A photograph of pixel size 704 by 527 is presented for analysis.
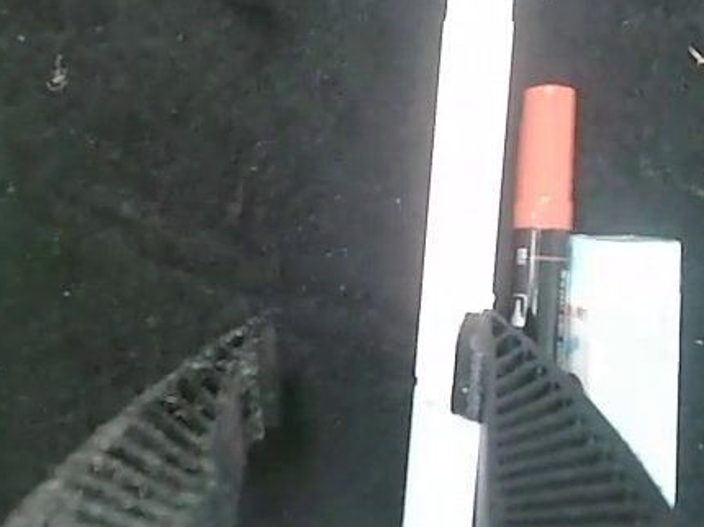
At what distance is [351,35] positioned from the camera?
0.447 ft

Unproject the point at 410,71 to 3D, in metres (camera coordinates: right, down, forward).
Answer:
(0.011, -0.036, 0.138)

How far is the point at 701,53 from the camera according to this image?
0.477 ft

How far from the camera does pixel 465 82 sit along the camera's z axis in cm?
13.4

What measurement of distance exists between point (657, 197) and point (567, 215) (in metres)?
0.022

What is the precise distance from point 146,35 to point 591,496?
0.339 feet

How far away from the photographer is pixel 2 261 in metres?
0.131

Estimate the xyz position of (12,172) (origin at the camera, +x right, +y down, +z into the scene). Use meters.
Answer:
(-0.060, -0.016, 0.130)

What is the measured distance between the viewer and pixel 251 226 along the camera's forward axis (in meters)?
0.136

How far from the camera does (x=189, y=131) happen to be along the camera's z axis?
0.133 meters

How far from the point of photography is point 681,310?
0.485 feet

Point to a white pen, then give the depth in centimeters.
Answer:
(465, 159), 13.4 centimeters

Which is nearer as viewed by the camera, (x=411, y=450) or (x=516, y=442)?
(x=516, y=442)

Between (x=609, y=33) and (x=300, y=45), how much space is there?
0.059 m

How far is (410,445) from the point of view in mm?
141

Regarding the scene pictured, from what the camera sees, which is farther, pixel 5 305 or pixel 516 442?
pixel 5 305

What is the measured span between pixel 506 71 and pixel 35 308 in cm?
9.6
